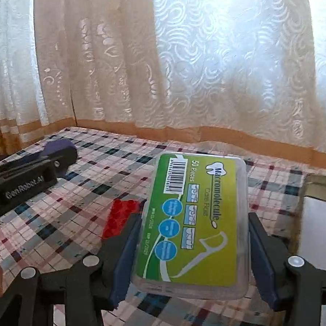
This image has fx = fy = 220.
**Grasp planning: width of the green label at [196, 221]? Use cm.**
4.2

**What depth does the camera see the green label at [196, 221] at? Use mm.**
100

